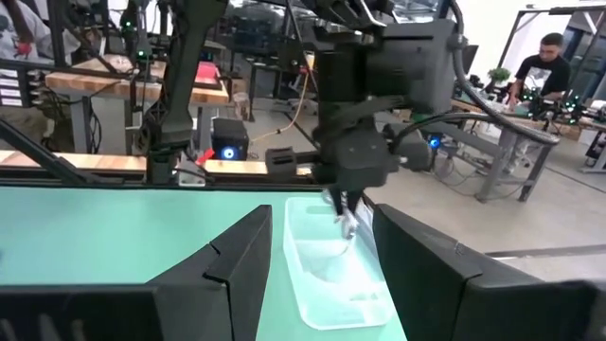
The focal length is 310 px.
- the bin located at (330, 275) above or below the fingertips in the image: Below
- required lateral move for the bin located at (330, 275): Right
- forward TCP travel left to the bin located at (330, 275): 26.2 cm
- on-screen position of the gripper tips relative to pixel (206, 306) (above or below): Above
